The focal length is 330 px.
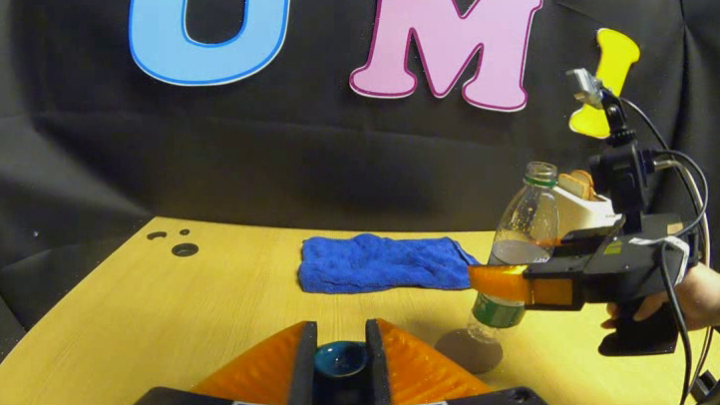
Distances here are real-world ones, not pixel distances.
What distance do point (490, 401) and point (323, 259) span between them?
0.503 m

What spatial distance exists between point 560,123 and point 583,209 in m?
0.224

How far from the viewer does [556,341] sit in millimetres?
383

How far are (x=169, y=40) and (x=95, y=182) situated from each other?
0.404 meters

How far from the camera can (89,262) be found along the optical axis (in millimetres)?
538

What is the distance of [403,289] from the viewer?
54.0 cm

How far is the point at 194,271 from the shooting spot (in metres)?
0.514

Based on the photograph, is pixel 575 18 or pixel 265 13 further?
pixel 575 18

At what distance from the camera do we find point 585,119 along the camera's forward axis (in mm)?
586

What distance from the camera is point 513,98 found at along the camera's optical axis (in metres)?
0.555

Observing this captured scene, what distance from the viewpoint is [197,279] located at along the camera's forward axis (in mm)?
492

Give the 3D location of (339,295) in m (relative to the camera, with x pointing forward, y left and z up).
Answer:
(0.509, 0.032, -0.174)

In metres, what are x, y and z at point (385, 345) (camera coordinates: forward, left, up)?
(0.118, -0.011, -0.066)

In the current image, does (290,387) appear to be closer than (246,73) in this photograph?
Yes

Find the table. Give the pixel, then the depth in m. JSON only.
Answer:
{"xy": [214, 302], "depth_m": 0.442}

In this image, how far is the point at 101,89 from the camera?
424 mm

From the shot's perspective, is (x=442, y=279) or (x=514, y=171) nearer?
(x=442, y=279)

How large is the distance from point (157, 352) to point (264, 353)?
1.110 feet

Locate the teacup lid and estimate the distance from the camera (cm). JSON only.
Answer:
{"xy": [340, 360], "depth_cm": 12.1}

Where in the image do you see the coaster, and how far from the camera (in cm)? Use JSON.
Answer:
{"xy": [469, 350], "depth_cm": 38.3}

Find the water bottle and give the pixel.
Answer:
(520, 242)
